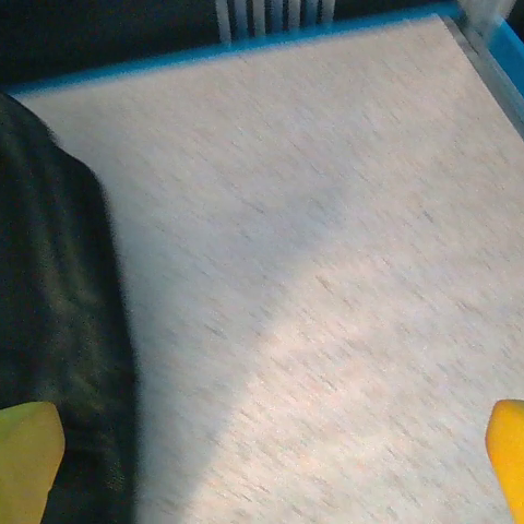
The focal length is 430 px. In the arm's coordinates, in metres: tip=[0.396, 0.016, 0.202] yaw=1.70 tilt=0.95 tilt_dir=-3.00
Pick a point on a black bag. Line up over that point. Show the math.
Black bag: at (21, 322)
Spot straight below the gripper: (275, 468)
Offset right in the picture ≈ -0.145 m
Offset up in the picture ≈ 0.073 m
Picture right, in the arm's axes = (cos(yaw), sin(yaw)) = (cos(1.70), sin(1.70)) = (-0.129, 0.992)
Picture up, in the arm's axes = (-sin(yaw), cos(yaw)) = (-0.992, -0.129)
Move = offset right · picture right + offset up · picture up = -0.145 · (-0.129, 0.992) + 0.073 · (-0.992, -0.129) = (-0.054, -0.153) m
New position = tip + move = (0.396, 0.016) + (-0.054, -0.153) = (0.342, -0.137) m
Length of the move = √((-0.054)² + (-0.153)²) = 0.162 m
Already lined up (within 0.02 m)? 0.162 ≥ 0.02, so no
